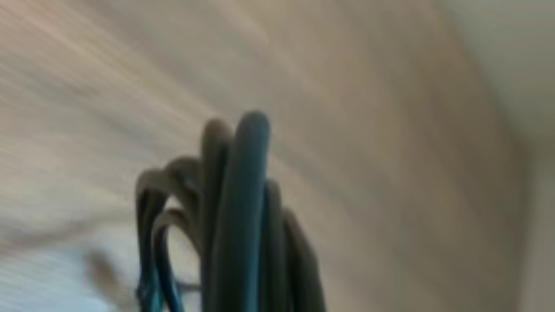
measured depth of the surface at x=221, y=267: 8.2 centimetres
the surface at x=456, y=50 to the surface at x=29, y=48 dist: 46.6 centimetres
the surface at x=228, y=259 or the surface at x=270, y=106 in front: the surface at x=228, y=259
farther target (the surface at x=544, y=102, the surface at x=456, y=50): the surface at x=544, y=102
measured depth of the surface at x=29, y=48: 24.4 centimetres
